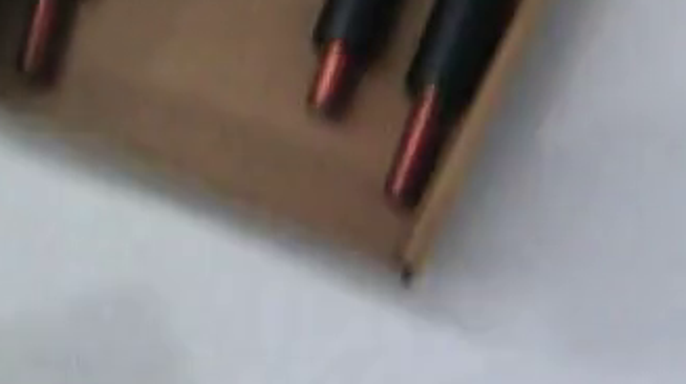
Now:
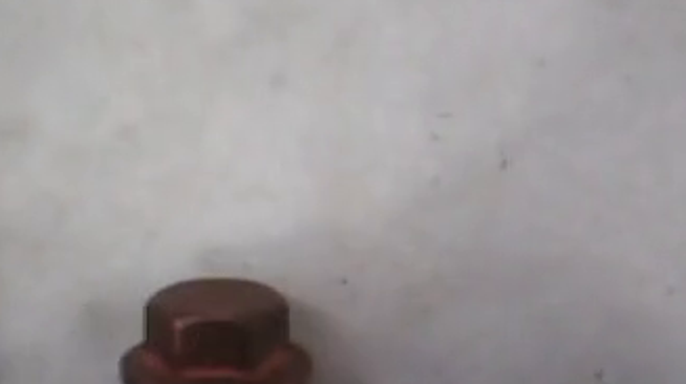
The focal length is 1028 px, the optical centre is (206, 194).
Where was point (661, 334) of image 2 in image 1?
out of view
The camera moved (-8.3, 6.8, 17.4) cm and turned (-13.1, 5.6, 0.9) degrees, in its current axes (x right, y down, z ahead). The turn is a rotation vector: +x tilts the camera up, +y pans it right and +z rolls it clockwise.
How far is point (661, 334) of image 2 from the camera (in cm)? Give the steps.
Match in image 1: out of view, so can't triangulate
Estimated depth ~ 11.2 cm
